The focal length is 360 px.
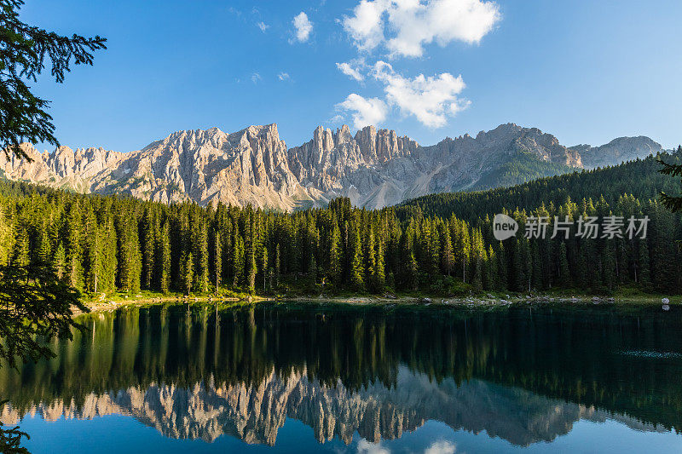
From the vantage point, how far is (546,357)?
128ft

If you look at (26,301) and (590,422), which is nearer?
(26,301)

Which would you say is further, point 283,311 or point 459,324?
point 283,311

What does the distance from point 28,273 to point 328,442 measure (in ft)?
63.9

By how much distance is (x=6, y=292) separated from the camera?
7.77 meters

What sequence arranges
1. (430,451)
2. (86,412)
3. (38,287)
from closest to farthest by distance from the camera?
(38,287) < (430,451) < (86,412)

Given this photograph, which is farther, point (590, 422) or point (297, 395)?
point (297, 395)

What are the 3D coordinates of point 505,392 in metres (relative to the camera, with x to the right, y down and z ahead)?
(13.35, 13.39, 29.38)

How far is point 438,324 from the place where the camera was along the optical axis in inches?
2405

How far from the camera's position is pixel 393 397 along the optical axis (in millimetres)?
29000

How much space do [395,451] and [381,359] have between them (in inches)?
755

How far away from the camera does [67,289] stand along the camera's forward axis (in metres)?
8.41

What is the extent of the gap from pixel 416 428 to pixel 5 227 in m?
85.3

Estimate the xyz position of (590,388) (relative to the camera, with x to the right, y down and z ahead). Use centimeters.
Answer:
(2015, 1309, 2933)

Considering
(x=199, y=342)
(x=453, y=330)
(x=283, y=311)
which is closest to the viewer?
(x=199, y=342)

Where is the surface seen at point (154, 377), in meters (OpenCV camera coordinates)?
(-16.34, 13.23, 31.83)

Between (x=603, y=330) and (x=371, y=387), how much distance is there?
43849mm

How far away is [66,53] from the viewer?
9250 mm

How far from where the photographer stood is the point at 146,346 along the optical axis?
42.8 meters

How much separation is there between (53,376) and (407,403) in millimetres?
29738

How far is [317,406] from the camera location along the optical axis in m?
27.3

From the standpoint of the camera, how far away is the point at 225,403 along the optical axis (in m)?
27.1

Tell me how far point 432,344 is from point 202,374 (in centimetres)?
2768
